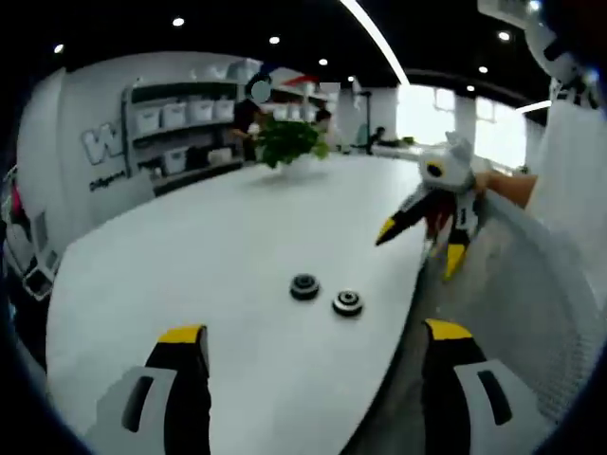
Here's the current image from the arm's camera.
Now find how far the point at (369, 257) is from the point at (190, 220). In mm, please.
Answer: 592
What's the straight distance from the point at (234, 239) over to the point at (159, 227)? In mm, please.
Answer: 372
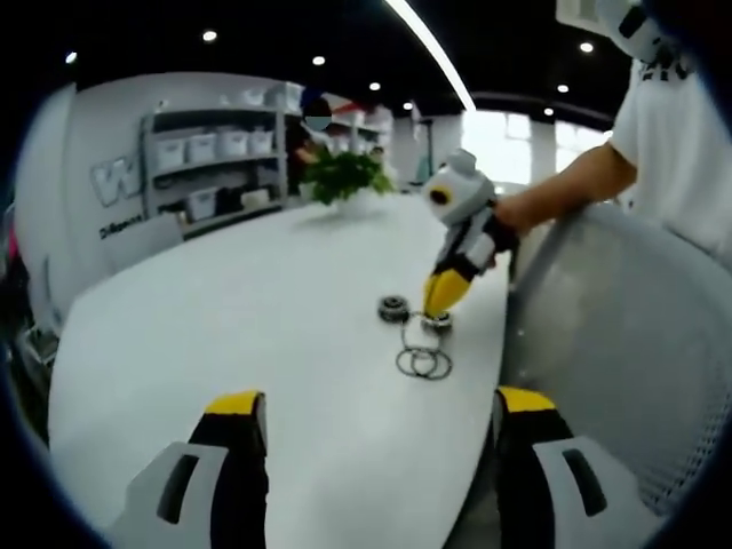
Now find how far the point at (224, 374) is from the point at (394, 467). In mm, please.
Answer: 204
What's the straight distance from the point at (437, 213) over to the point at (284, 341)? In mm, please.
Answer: 248
